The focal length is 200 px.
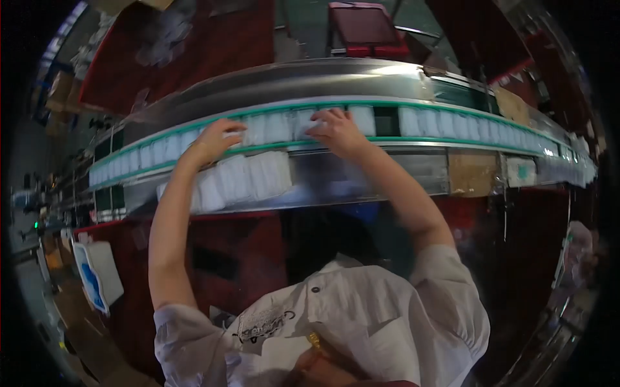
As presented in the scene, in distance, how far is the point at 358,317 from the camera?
0.196 m

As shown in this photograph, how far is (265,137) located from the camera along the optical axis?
43.3 cm

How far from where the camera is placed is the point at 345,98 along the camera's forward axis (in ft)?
1.366

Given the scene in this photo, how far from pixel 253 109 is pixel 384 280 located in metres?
0.432

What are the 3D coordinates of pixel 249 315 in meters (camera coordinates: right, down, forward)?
(-0.083, 0.163, 0.241)

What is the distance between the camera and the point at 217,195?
1.178 feet

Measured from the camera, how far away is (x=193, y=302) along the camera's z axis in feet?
0.804

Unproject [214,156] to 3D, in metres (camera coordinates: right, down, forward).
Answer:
(-0.163, -0.078, 0.316)

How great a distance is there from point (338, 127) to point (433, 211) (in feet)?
0.758

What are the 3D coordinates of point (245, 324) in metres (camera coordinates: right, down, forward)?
(-0.084, 0.169, 0.222)

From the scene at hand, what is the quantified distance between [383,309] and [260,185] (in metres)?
0.287

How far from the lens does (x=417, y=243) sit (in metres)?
0.301

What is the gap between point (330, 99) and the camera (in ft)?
1.373

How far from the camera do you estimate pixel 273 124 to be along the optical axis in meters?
0.426

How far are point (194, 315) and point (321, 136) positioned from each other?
15.07 inches

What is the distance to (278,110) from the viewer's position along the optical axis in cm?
42.1
